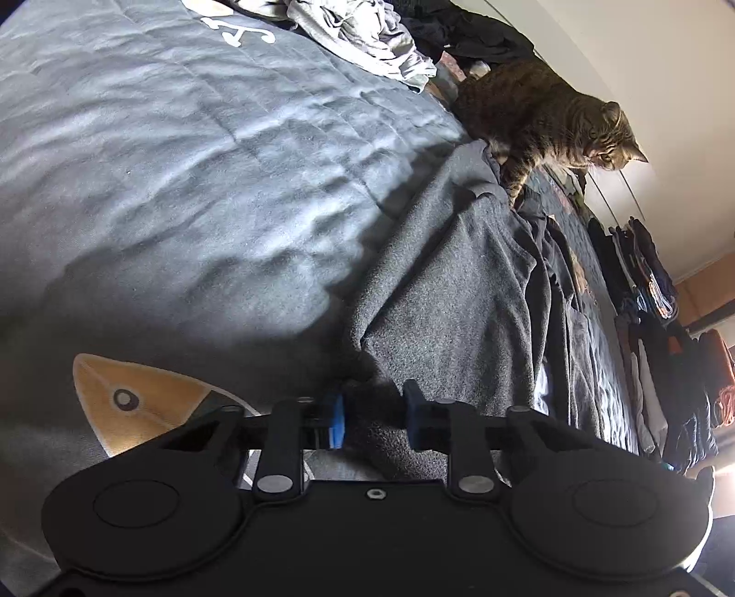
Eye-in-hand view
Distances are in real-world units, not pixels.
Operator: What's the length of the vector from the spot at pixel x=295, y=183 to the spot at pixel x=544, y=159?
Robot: In the real scene, the spot at pixel x=295, y=183 and the spot at pixel x=544, y=159 are separated by 47.5 cm, point to point.
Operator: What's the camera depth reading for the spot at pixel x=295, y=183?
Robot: From the viewpoint of this photo, the spot at pixel x=295, y=183 is 19.0 cm away.
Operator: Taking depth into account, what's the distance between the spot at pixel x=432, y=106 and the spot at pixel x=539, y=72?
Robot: The distance from the spot at pixel x=432, y=106 to the spot at pixel x=539, y=72 is 23.8 cm.
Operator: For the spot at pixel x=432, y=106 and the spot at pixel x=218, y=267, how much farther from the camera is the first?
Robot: The depth of the spot at pixel x=432, y=106 exceeds that of the spot at pixel x=218, y=267 by 31.1 cm.
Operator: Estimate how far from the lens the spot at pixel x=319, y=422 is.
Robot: The z-distance from the camera to the spot at pixel x=319, y=422 is 9.4 cm.
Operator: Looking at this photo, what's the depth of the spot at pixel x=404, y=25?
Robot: The spot at pixel x=404, y=25 appears at a camera distance of 43.7 cm.
